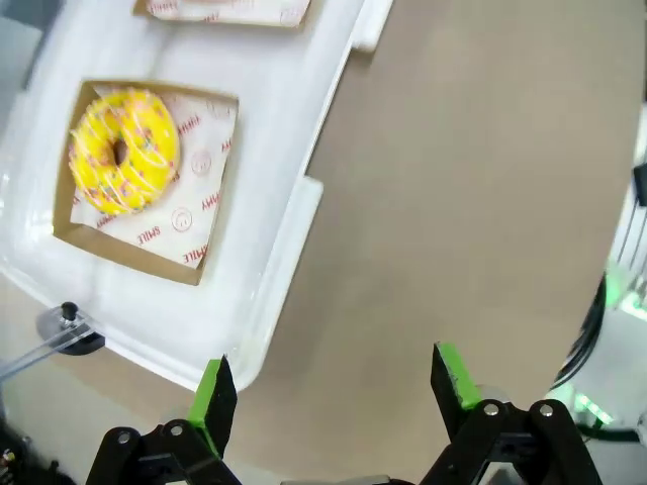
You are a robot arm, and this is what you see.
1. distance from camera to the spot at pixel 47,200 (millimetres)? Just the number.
266
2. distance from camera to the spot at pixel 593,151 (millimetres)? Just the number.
241
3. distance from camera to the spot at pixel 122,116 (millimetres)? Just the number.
218
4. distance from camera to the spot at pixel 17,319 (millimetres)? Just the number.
290
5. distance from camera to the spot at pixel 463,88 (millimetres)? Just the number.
242
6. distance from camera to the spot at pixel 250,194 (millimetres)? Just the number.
252
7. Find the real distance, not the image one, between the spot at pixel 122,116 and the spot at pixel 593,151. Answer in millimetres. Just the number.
367
